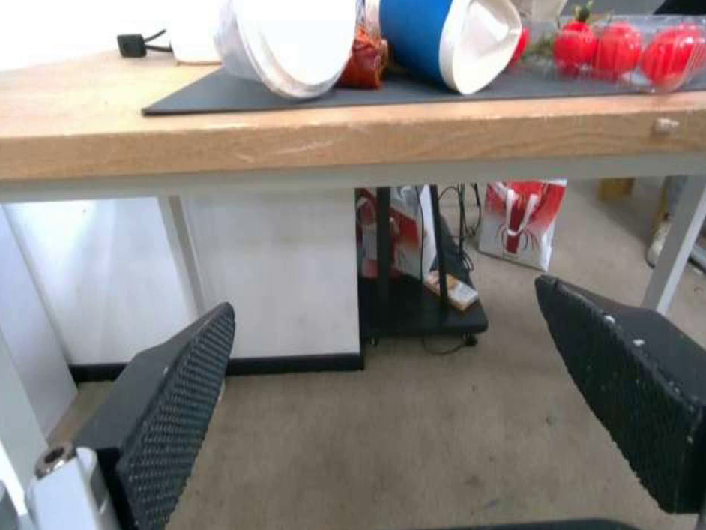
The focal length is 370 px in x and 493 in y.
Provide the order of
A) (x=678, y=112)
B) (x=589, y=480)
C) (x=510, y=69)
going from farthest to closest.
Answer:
(x=589, y=480) > (x=510, y=69) > (x=678, y=112)

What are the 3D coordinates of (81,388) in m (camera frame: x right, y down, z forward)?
(-0.834, 0.285, 1.104)

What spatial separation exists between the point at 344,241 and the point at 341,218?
50 millimetres

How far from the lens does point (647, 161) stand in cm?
23.2

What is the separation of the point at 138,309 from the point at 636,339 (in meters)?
1.178

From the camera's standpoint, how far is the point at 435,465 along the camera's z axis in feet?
2.905

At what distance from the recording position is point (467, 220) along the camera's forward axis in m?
1.813

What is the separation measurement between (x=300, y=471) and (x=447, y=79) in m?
0.818

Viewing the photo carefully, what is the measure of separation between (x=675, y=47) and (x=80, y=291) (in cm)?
125.3

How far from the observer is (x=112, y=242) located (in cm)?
95.9

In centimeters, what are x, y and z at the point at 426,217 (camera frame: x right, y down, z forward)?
(23.1, -10.8, 112.7)

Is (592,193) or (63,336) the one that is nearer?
(63,336)

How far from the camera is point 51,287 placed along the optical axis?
1.002m

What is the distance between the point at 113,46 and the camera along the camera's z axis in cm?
79.3

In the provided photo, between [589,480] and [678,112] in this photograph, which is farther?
[589,480]

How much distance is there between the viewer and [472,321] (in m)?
1.164

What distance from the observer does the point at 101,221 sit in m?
0.938

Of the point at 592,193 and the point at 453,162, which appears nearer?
the point at 453,162

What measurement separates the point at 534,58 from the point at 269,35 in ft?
0.687

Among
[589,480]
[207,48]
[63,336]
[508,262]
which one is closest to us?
[207,48]

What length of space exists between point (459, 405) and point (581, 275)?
2.710ft

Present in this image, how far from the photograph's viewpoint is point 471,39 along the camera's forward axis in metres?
0.242

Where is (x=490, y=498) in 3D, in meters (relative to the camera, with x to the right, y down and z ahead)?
(0.318, 0.402, 0.821)
